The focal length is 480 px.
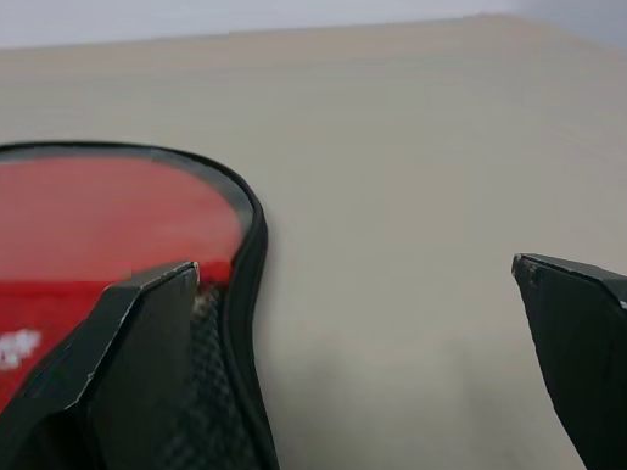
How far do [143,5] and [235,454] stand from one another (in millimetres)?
637

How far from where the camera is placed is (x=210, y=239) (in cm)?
19.3

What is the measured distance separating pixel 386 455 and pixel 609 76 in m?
0.429

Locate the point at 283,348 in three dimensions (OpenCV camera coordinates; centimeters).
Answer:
(-1.1, 4.2, 17.8)

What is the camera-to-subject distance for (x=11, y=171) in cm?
27.3

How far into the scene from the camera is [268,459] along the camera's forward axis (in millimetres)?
126

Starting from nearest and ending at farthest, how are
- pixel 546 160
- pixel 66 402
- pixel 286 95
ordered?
pixel 66 402
pixel 546 160
pixel 286 95

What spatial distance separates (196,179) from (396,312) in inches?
4.78

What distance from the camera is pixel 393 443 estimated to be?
14.6 centimetres

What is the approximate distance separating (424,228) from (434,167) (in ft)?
0.219

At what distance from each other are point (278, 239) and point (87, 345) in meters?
0.174

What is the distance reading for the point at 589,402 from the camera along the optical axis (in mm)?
78

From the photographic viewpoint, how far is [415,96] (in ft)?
1.300

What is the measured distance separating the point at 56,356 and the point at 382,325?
0.450 feet

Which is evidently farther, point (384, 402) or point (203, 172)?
point (203, 172)

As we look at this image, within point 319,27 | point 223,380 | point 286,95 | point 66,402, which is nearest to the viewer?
point 66,402

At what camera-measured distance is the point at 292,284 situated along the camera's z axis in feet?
0.686

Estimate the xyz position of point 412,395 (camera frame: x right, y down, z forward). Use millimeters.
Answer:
(32, 52, 159)

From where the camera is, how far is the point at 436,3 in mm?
647

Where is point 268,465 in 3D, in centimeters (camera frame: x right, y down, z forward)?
(-1.2, 6.0, 12.5)

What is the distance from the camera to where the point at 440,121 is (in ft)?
1.157

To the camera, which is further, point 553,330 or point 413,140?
point 413,140

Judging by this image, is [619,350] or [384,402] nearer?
[619,350]
